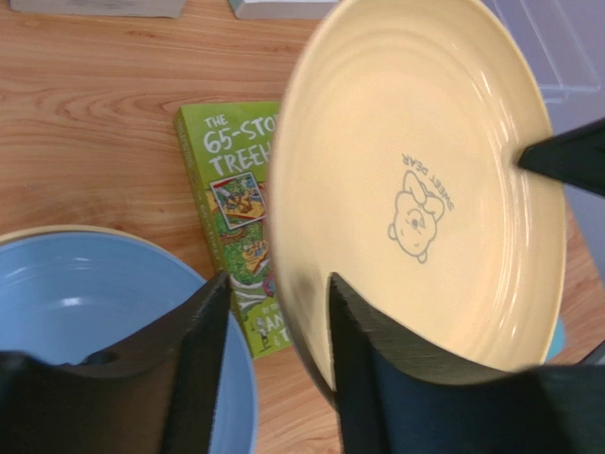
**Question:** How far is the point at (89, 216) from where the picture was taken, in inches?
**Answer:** 10.6 inches.

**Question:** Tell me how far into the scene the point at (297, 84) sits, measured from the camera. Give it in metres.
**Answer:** 0.131 metres.

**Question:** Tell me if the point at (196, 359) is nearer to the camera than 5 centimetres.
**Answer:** No.

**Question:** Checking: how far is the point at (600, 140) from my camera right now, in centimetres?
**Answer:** 21.8 centimetres.

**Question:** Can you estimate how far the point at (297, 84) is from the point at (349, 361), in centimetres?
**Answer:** 8.6 centimetres.

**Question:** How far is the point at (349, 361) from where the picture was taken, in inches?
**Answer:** 3.8 inches.

